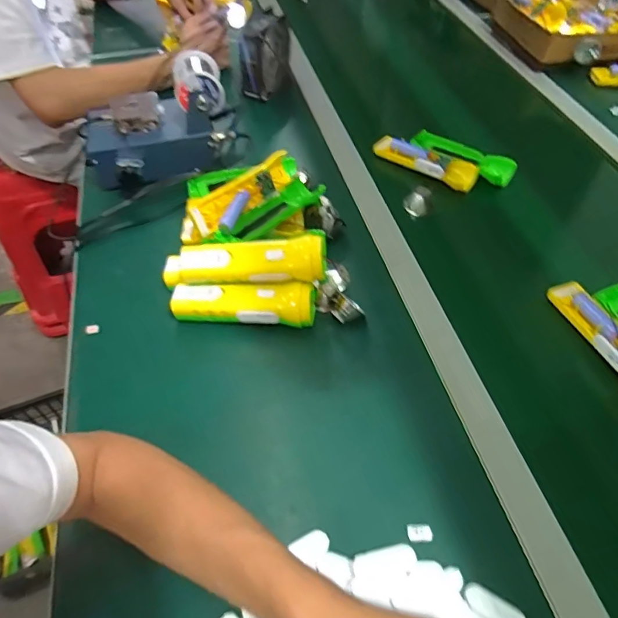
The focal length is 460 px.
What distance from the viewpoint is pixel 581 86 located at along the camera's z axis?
0.926 meters

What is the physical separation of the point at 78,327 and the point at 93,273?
0.085 m

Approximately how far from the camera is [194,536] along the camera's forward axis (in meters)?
0.301

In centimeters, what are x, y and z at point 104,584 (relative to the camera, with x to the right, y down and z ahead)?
(-17.3, 23.4, 39.0)

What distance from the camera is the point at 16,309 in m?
1.531

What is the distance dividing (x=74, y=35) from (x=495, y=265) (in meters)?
1.080

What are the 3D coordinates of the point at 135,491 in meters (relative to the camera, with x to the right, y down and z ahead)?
(-0.128, 0.135, 0.339)

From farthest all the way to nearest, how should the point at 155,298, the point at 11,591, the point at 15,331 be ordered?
the point at 15,331 > the point at 11,591 > the point at 155,298

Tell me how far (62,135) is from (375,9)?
46.92 inches

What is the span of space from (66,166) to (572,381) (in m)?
1.186

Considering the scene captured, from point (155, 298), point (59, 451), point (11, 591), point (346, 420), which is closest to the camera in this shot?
point (59, 451)

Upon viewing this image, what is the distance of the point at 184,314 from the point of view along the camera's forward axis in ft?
1.783

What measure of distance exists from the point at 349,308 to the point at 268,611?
33.0 centimetres

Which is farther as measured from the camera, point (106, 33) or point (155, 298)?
point (106, 33)

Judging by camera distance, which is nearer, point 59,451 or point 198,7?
point 59,451

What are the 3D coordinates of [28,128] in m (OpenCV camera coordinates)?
(-0.575, -0.369, 0.941)

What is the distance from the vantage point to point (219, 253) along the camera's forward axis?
1.690ft

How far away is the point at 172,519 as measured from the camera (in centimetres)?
31.7

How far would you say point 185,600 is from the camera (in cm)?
38.2

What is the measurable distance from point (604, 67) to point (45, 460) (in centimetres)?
113.6

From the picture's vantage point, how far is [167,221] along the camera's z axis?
657mm

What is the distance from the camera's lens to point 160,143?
2.224ft

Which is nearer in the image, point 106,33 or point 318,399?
point 318,399
